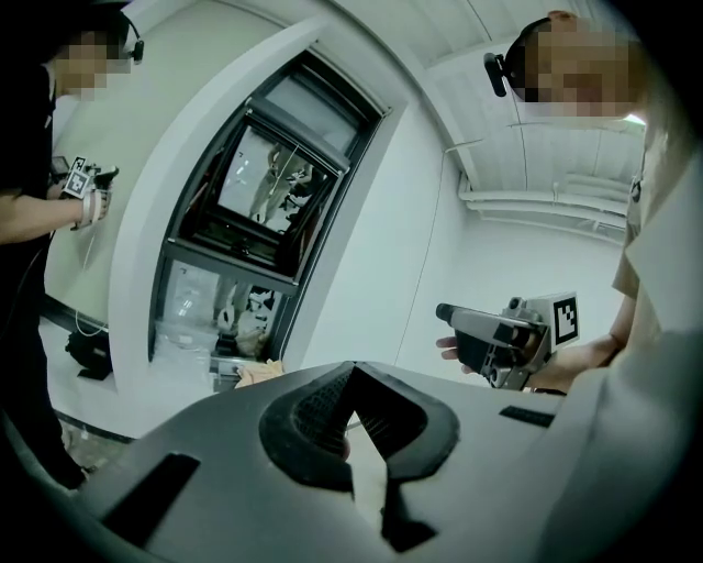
**Estimate the distance from the camera to point (259, 374).**
0.808 metres from the camera.

**Is point (221, 255) further back in the scene than point (437, 333)? (Y/N)**
N.

**Point (356, 152) is less than 0.6 metres from camera, true? (Y/N)**
N.

